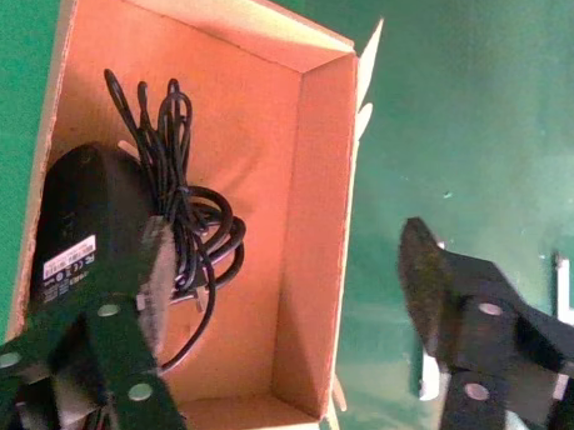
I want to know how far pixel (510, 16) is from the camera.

182.7 cm

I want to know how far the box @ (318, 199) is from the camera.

36.0 cm

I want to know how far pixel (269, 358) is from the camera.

36.2 cm

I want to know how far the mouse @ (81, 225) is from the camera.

23.6 cm

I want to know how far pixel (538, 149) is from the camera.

187.5 cm

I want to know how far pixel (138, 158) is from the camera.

29.0 cm

